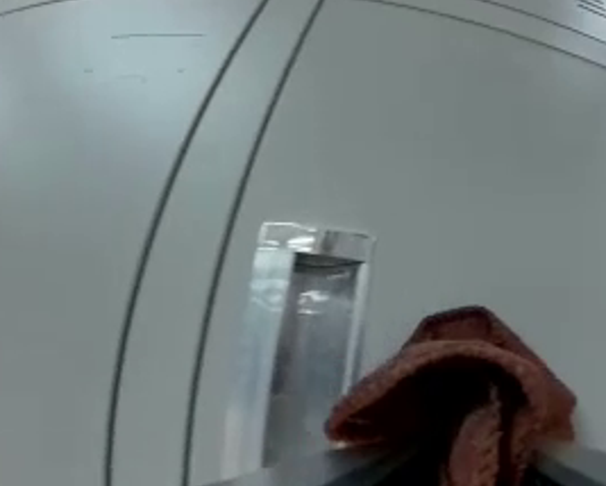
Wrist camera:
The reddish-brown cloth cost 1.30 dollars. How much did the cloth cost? 1.30 dollars
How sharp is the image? Rather soft and blurry
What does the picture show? A wrist or gripper camera view of a reddish-brown cloth in front of a pale grey surface with dark lines and a shiny rectangular piece.
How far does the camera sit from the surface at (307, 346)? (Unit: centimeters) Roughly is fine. 12 centimetres
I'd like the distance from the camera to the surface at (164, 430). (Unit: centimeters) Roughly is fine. 12 centimetres
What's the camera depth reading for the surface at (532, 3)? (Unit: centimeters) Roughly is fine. 18 centimetres
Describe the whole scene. A reddish-brown cloth is bunched up at the lower right, close to the camera, against a smooth pale grey surface. Near the middle is a shiny, clear or silvery rectangular piece with a darker recessed area. Two dark curved lines run down the surface to the left of it.
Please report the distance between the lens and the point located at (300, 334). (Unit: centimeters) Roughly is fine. 12 centimetres
